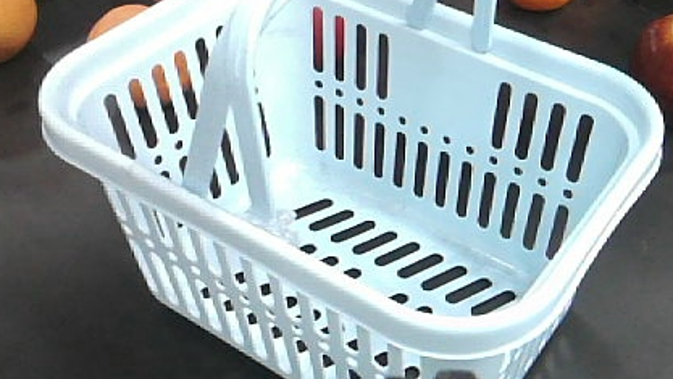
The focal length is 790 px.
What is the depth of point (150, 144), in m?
0.537
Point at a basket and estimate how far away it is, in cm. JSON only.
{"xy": [375, 186], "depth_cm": 54.3}
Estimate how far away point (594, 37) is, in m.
0.711
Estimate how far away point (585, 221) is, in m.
0.339
